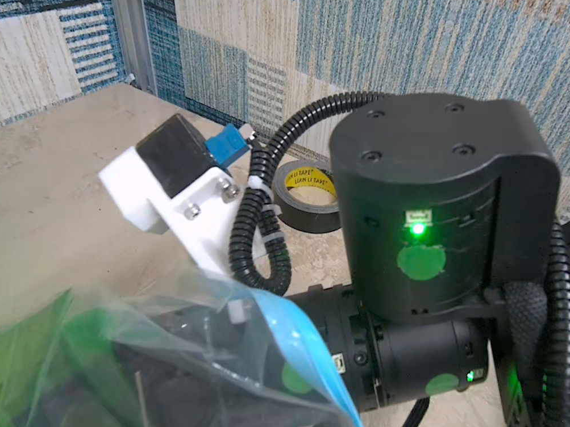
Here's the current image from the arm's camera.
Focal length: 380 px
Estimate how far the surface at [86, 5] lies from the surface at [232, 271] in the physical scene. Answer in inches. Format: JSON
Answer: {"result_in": 24.7}
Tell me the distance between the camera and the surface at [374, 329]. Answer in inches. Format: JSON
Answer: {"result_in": 5.7}
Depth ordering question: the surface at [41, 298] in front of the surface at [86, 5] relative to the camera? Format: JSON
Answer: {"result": true}
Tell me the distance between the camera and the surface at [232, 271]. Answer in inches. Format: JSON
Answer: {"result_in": 6.6}
